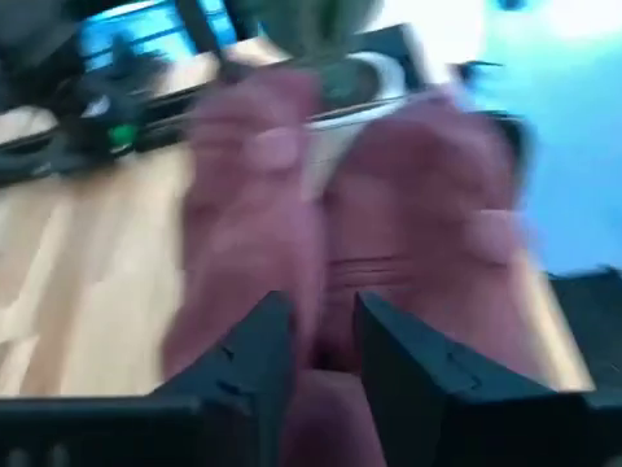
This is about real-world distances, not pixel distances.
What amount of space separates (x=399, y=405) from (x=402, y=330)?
0.53 inches

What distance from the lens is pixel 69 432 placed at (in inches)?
1.33

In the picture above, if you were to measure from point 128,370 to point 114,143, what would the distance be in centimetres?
27.4

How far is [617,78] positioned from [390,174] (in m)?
1.566

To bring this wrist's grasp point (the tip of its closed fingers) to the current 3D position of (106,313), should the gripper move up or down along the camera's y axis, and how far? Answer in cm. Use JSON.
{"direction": "down", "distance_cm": 5.2}

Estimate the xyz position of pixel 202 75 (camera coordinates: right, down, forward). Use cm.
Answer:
(-14.2, -20.5, 53.9)

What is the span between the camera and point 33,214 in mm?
476

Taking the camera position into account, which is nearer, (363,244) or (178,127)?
(363,244)

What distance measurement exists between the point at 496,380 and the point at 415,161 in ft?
0.384

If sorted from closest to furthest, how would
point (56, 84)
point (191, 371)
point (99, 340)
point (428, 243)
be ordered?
point (191, 371) → point (428, 243) → point (99, 340) → point (56, 84)

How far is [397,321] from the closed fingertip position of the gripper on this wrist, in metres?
0.027

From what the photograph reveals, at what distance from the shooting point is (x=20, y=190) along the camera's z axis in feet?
1.683

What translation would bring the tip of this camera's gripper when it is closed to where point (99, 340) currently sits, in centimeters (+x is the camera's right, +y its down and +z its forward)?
(-18.3, 7.2, 23.5)

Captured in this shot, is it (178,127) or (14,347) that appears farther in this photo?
(178,127)

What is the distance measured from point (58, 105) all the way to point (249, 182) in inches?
14.81

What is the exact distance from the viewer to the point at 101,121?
1.488ft

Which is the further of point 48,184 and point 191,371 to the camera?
point 48,184

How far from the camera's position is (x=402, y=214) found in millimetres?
161

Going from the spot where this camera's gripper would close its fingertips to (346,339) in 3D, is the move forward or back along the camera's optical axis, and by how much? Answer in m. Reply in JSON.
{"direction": "forward", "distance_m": 0.026}

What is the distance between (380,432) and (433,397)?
1.06 inches

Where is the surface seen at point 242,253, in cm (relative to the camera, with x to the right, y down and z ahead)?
(-2.3, 0.7, 13.7)

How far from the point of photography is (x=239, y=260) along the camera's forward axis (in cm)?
13.7

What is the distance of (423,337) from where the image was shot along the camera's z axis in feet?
0.254

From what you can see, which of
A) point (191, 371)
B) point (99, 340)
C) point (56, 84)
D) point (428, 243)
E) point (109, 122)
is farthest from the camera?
point (109, 122)

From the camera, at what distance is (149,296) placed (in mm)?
361

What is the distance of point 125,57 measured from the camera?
48.3cm

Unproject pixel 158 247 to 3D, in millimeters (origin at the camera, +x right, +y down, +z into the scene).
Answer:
(-146, 13, 394)
